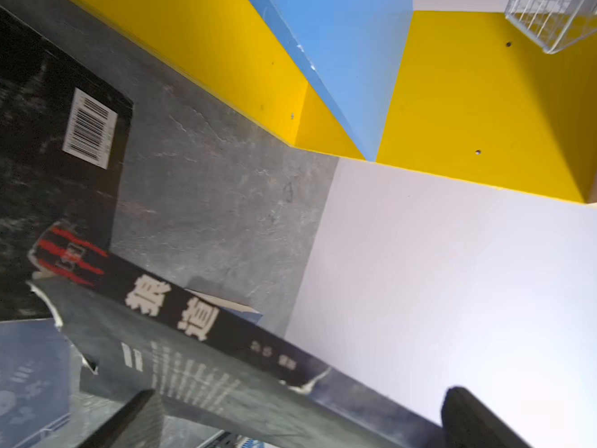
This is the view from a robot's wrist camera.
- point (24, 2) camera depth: 6.7 inches
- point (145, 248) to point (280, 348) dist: 9.7 inches
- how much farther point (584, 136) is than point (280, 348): 11.1 inches
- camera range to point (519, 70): 15.2 inches
